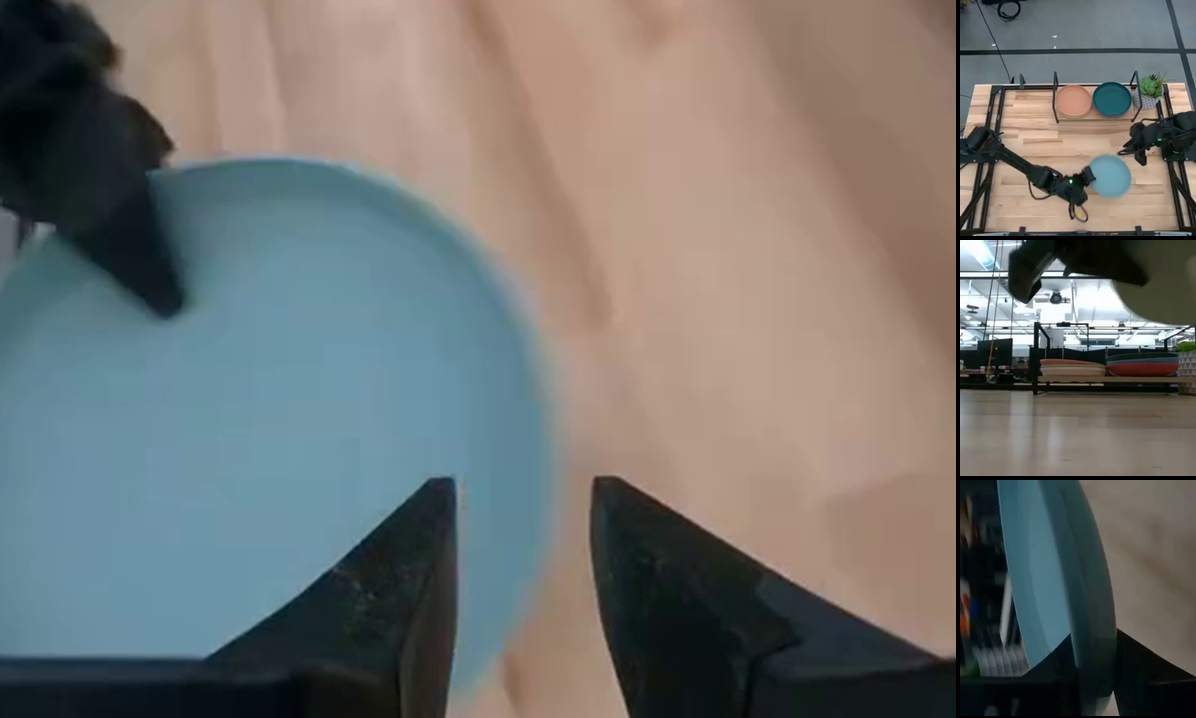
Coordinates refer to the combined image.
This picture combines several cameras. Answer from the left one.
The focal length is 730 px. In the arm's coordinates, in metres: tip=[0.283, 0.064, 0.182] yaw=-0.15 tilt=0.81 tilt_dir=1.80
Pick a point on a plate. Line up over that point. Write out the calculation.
Plate: at (234, 420)
Where the gripper would land: (677, 605)
Gap right in the image ~ -0.126 m
Gap up in the image ~ 0.053 m
Image right, in the arm's axes = (cos(yaw), sin(yaw)) = (cos(-0.15), sin(-0.15)) = (0.989, -0.149)
Image up, in the arm's axes = (-sin(yaw), cos(yaw)) = (0.149, 0.989)
Move = gap right * image right + gap up * image up = -0.126 * (0.989, -0.149) + 0.053 * (0.149, 0.989) = (-0.117, 0.071) m
New position = tip + move = (0.283, 0.064) + (-0.117, 0.071) = (0.166, 0.135) m
Distance to move = sqrt((-0.117)**2 + 0.071**2) = 0.137 m
Lined up already (within 0.02 m)? 0.137 >= 0.02, so no
